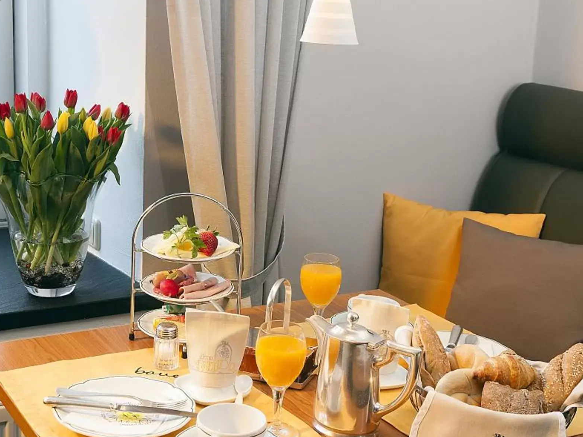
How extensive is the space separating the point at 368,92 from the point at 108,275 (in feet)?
2.76

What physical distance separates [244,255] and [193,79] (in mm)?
428

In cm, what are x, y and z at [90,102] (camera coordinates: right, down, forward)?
(-49, -28, 231)

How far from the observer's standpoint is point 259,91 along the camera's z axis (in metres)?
2.18

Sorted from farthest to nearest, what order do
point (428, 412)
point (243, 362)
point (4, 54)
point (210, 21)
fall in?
point (4, 54) → point (210, 21) → point (243, 362) → point (428, 412)

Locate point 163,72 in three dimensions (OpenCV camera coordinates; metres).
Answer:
(-0.28, -0.32, 2.11)

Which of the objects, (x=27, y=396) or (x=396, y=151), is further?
(x=396, y=151)

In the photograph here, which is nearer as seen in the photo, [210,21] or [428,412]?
[428,412]

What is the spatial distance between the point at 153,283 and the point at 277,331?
1.10 ft

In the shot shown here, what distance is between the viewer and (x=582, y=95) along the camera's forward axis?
2531 mm

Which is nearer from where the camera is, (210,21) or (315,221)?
(210,21)

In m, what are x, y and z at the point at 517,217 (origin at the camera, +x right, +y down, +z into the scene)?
(0.57, 0.00, 2.50)

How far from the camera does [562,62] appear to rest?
8.90ft

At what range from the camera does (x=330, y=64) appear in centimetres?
244

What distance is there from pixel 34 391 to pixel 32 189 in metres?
0.52

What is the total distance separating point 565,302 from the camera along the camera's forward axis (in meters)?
2.20

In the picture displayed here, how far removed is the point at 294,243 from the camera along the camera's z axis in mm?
2501

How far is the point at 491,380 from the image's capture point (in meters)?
1.41

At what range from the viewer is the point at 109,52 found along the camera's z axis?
2191 millimetres

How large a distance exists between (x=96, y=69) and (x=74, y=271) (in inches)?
21.0

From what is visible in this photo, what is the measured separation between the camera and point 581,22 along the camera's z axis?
2.65m

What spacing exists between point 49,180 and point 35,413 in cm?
58

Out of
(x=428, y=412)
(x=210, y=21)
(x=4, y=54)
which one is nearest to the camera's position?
(x=428, y=412)
